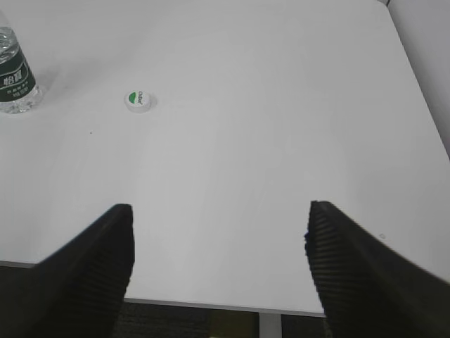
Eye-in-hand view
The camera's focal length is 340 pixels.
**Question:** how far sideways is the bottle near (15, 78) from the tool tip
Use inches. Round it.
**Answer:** 9 left

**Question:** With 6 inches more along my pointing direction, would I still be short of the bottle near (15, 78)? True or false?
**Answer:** true

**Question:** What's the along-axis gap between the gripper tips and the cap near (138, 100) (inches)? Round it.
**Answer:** 14

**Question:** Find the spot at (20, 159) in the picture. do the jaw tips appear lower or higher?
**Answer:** lower

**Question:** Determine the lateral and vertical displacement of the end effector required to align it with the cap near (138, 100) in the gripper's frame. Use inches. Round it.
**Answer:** 4 left, 2 down

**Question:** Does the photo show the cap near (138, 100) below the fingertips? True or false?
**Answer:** false

